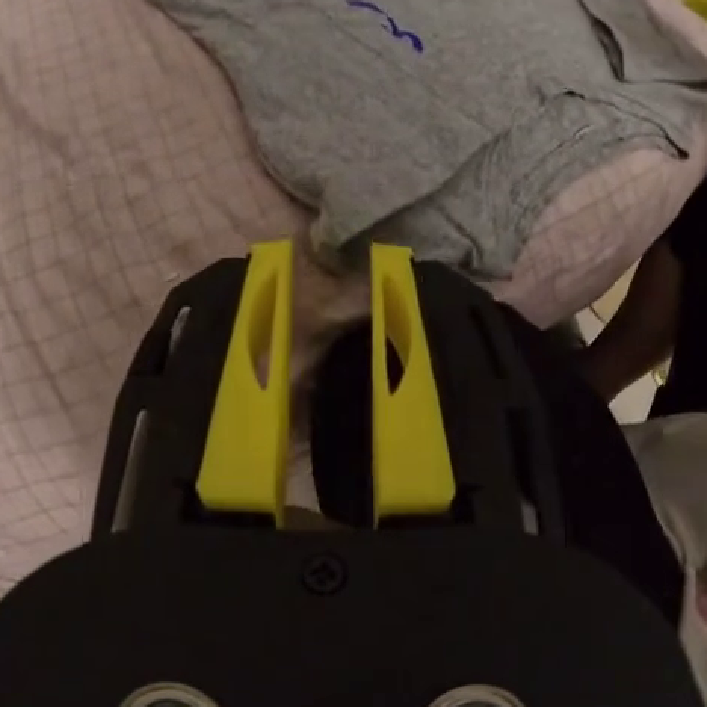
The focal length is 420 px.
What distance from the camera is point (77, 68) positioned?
0.231 meters

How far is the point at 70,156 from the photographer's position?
225 mm

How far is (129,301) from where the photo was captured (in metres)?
0.226

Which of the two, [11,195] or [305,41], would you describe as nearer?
[11,195]

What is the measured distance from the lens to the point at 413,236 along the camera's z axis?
256mm

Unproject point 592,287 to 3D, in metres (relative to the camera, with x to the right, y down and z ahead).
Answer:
(0.215, -0.049, 0.345)

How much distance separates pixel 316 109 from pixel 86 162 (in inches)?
6.39

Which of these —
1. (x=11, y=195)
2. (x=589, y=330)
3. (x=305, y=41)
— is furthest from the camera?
(x=589, y=330)

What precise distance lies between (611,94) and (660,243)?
0.997 feet

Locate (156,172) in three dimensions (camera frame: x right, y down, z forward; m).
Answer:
(-0.126, -0.110, 0.234)

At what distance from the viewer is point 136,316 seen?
22.6cm

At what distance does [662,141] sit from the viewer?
303 millimetres

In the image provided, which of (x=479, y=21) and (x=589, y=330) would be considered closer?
(x=479, y=21)

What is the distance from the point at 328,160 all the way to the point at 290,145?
0.088ft

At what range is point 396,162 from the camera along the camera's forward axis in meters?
0.256

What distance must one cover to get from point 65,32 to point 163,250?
236 millimetres

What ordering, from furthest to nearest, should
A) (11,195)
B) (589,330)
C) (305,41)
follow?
(589,330), (305,41), (11,195)

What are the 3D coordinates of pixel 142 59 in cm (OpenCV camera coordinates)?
(-16.0, -21.2, 24.0)

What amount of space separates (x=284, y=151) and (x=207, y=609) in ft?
0.832

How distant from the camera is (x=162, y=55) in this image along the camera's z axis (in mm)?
242

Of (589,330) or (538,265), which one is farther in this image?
(589,330)

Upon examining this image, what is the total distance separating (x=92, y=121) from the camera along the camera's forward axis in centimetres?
23.0

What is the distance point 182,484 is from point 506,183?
280mm
